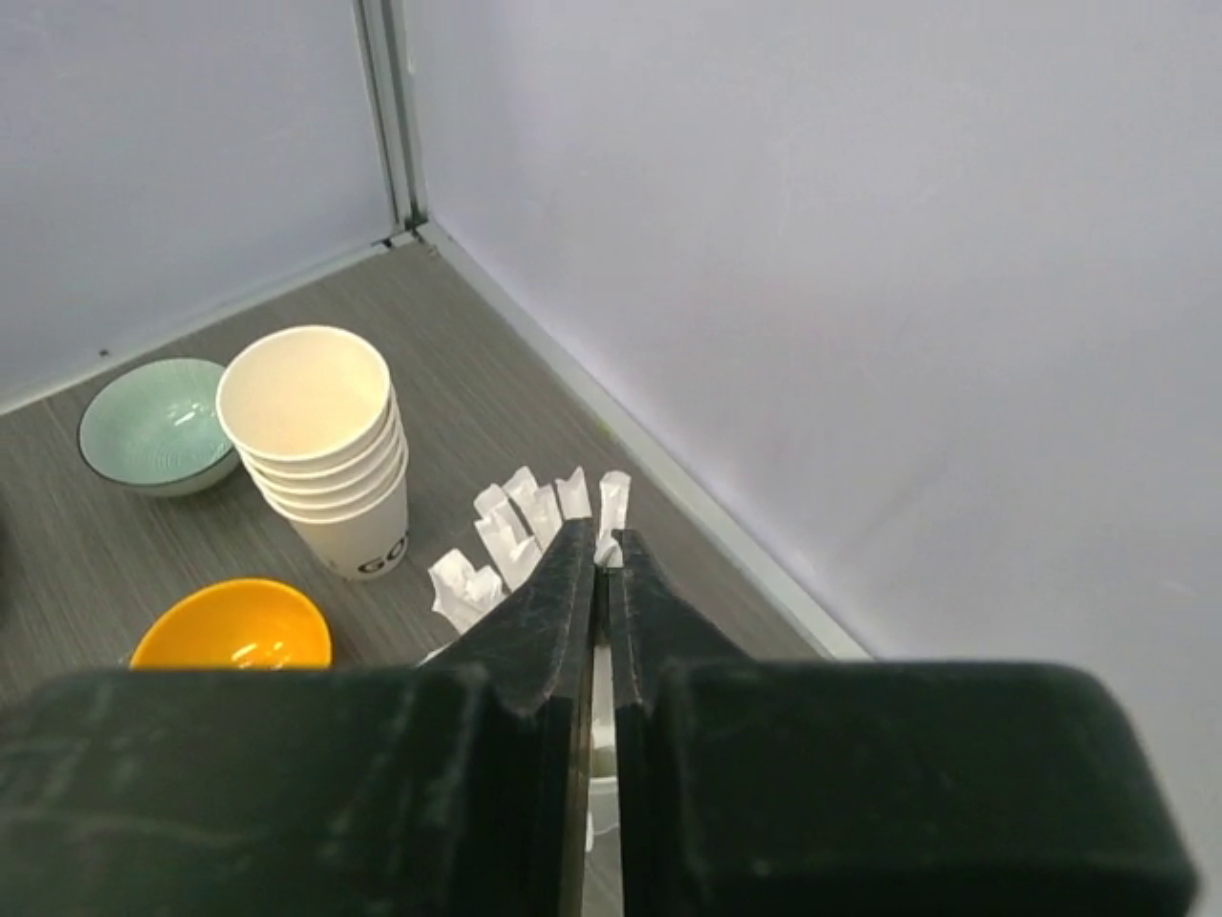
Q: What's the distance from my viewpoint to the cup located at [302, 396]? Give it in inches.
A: 16.0 in
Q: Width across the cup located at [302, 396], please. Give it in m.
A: 0.088 m
